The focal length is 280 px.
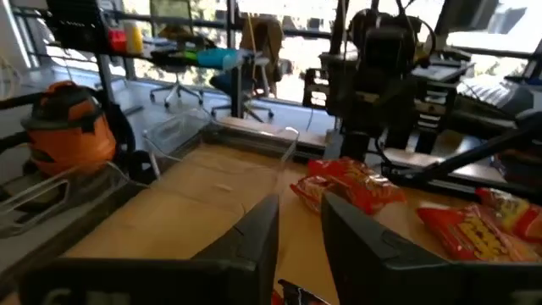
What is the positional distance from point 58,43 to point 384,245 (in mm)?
2739

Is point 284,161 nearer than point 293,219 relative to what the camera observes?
No

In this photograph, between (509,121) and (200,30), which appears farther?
(200,30)

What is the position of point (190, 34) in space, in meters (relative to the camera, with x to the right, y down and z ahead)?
(-0.645, -0.935, 2.110)

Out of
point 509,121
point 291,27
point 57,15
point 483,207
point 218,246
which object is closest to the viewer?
point 218,246

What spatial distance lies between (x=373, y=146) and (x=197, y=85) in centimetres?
314.8

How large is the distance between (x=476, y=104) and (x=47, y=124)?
213.8 cm

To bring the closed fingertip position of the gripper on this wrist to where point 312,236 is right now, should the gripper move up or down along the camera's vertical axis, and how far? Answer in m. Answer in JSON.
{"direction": "down", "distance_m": 0.110}

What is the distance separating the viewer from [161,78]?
3530 millimetres

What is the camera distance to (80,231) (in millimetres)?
393

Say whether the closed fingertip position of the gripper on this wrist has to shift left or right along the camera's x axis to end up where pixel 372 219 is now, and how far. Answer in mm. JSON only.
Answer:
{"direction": "right", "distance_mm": 19}

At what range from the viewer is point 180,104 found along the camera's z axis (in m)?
3.17

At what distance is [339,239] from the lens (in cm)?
8.2

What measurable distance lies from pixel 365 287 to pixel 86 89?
2270mm

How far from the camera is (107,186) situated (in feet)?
1.54

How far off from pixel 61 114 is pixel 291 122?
5.801 ft

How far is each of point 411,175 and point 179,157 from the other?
0.49 meters

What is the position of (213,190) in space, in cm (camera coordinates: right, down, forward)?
(-11.2, 6.6, 51.8)

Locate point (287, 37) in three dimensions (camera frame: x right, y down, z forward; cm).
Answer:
(15.6, -129.3, 301.0)

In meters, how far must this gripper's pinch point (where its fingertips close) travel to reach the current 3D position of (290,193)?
0.42

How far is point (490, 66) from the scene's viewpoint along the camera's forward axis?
277.6 cm

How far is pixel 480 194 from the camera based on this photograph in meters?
0.51

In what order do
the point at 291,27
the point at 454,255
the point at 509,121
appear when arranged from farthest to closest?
the point at 291,27 > the point at 509,121 > the point at 454,255

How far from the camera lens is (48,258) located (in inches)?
13.80

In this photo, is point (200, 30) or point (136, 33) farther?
point (200, 30)

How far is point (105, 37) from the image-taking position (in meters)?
1.92

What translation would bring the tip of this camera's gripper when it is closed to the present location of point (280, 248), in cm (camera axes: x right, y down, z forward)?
(0.1, 12.0, 29.7)
